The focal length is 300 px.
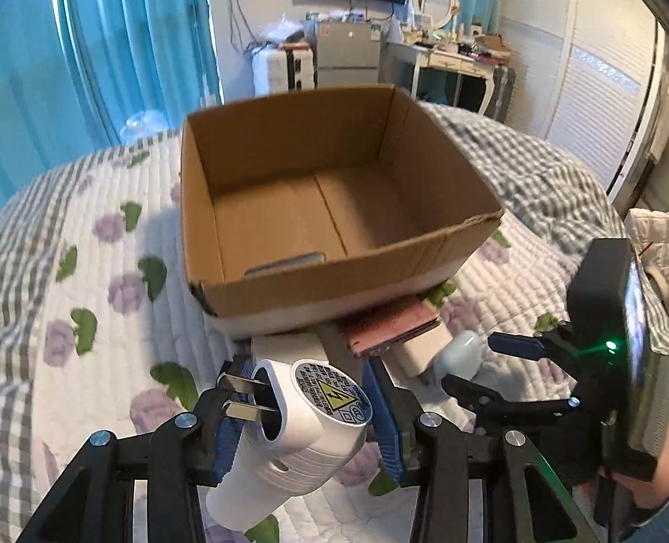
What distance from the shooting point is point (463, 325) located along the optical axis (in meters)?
0.258

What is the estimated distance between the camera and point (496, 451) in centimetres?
6.3

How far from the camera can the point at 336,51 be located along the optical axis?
1.342m

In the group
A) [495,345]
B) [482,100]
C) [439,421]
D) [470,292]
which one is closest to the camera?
[439,421]

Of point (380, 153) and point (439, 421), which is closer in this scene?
point (439, 421)

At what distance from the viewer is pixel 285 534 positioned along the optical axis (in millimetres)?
143

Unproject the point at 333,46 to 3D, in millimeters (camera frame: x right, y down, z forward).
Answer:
(29, -1261, 1309)

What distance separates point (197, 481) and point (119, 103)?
7.312ft

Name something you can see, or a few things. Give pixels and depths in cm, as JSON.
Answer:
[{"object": "white cylindrical plug adapter", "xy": [313, 434], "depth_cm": 8.1}]

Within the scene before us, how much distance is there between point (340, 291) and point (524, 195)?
0.342 meters

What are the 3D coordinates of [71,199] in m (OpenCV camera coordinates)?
(-0.341, -0.104, 0.269)

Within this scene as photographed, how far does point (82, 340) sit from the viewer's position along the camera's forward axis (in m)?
0.175

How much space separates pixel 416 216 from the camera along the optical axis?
30.9 centimetres

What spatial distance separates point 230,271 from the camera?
0.261 metres

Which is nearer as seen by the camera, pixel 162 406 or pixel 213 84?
pixel 162 406

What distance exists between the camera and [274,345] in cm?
20.9

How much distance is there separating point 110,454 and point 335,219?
0.923 ft

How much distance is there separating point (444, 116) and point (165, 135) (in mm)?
472
